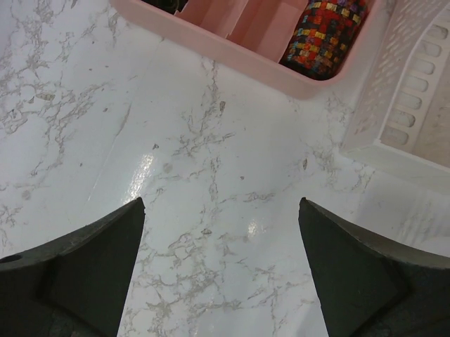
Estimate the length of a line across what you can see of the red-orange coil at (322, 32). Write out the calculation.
Actual size ~ 5.7 cm
Edge pixels: (298, 21), (351, 46)
Apparent size = sqrt((351 - 298)**2 + (46 - 21)**2) = 59 px
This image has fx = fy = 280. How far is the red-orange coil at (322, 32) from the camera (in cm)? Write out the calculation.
Depth = focal length * actual size / apparent size = 280 * 5.7 / 59 = 27.1 cm
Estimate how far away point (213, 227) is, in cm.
34.9
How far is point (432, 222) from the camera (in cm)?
33.6
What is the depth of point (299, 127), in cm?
34.9
